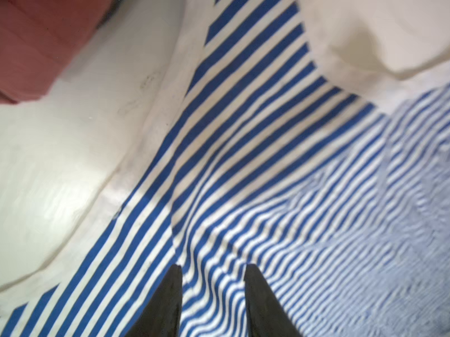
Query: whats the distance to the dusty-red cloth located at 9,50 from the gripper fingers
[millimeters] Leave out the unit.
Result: 110
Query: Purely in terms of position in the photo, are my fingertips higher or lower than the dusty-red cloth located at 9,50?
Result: lower
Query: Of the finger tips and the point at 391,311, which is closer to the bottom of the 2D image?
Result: the point at 391,311
